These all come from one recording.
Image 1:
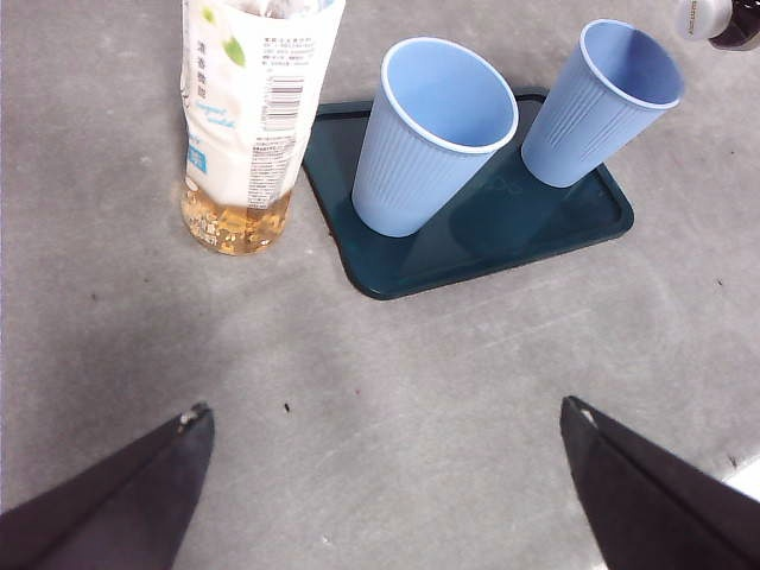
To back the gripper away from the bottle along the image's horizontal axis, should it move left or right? left
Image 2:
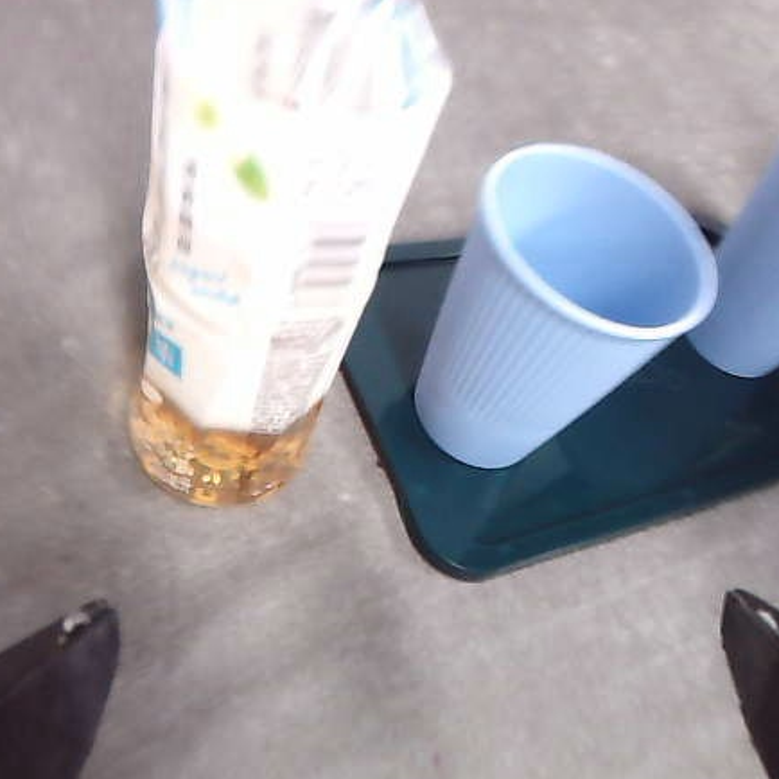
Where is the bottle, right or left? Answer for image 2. left
